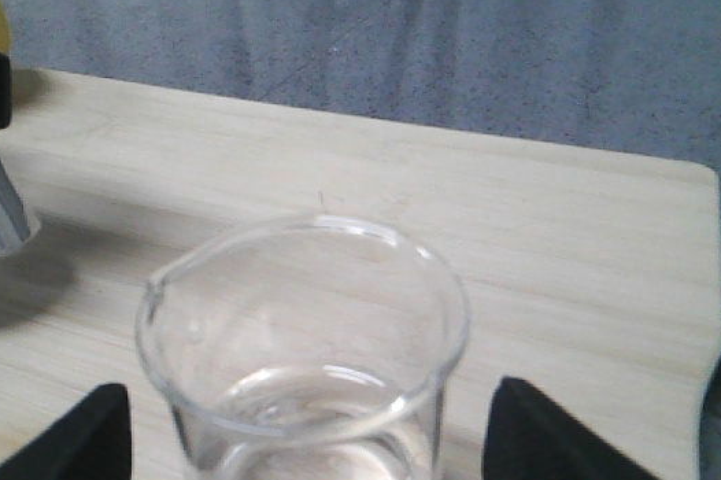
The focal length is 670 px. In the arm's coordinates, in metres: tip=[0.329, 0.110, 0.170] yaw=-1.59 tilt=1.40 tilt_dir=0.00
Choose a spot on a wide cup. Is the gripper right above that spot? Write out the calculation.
Wide cup: at (303, 340)
Where the gripper would land: (324, 438)
Offset right in the picture ≈ -0.003 m
Offset up in the picture ≈ 0.021 m
Picture right, in the arm's axes = (cos(yaw), sin(yaw)) = (cos(-1.59), sin(-1.59)) = (-0.019, -1.000)
Picture up, in the arm's axes = (-sin(yaw), cos(yaw)) = (1.000, -0.019)
Move = offset right × picture right + offset up × picture up = -0.003 × (-0.019, -1.000) + 0.021 × (1.000, -0.019) = (0.021, 0.003) m
Goal = tip + move = (0.329, 0.110) + (0.021, 0.003) = (0.350, 0.113) m
Distance to move = √(0.021² + 0.003²) = 0.021 m
Lined up (within 0.02 m)? 0.021 ≥ 0.02, so no
